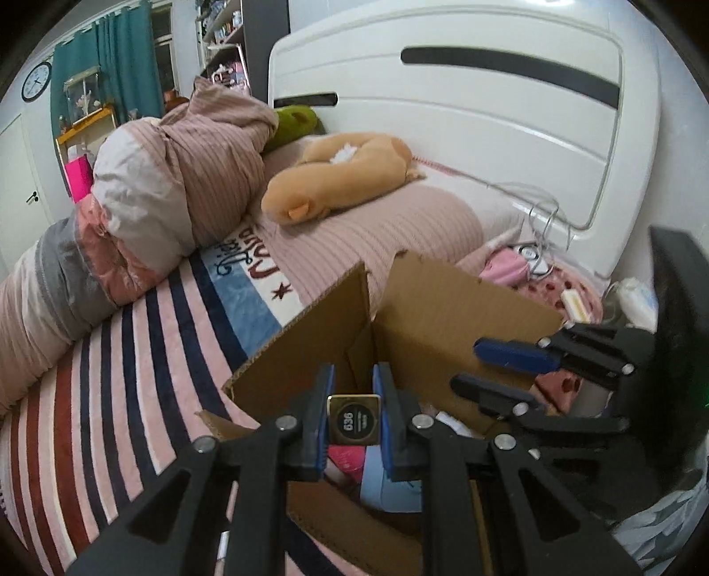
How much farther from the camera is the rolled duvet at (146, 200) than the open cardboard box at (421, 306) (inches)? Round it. 6 inches
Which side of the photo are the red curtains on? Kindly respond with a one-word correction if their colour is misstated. Teal.
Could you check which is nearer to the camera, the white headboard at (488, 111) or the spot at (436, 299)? the spot at (436, 299)
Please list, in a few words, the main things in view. Bed, bedding, plush toys, cardboard box, clock, curtains, grippers.
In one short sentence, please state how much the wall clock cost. The price of the wall clock cannot be determined from the photo.
